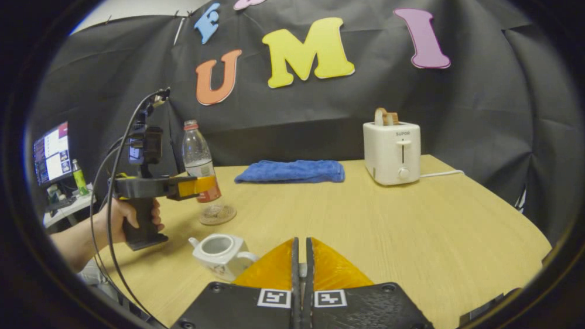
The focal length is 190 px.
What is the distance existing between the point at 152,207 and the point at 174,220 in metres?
0.175

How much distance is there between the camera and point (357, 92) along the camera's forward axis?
0.577 meters

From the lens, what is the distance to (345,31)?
0.512m

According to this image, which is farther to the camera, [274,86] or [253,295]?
[274,86]

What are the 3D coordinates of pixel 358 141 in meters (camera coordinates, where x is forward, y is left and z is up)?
(0.644, -0.237, 0.092)

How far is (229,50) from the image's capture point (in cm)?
75.9

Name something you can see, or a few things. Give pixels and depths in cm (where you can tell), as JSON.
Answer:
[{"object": "coaster", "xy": [219, 214], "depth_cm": 39.6}, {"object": "blue cloth", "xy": [290, 171], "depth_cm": 60.6}, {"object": "white toaster", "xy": [392, 153], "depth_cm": 39.8}, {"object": "monitor", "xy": [51, 153]}, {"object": "small white teapot", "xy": [220, 252]}, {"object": "bottle", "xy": [197, 156], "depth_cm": 34.1}]

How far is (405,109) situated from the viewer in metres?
0.530

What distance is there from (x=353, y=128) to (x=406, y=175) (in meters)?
0.301

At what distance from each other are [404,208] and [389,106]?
0.418 meters

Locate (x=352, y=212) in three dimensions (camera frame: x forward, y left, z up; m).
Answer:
(0.347, -0.117, -0.109)

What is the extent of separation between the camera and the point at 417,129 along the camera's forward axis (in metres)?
0.366

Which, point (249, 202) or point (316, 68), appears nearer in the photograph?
point (249, 202)

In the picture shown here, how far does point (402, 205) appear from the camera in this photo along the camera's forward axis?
1.068 feet

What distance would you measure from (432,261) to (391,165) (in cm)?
29.2

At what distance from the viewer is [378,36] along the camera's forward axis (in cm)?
46.1

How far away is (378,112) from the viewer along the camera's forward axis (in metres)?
0.495
